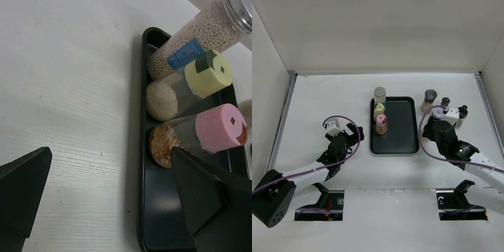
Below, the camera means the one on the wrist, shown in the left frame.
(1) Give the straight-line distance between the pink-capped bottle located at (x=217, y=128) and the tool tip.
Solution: The fingertips are 12.2 centimeters from the pink-capped bottle located at (x=217, y=128).
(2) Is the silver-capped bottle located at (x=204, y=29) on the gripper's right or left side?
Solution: My answer: right.
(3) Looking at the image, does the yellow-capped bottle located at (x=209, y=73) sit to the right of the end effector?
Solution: yes
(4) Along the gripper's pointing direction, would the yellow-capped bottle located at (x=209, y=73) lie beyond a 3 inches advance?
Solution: yes
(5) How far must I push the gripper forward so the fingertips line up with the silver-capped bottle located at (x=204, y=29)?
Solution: Still 16.5 centimeters.
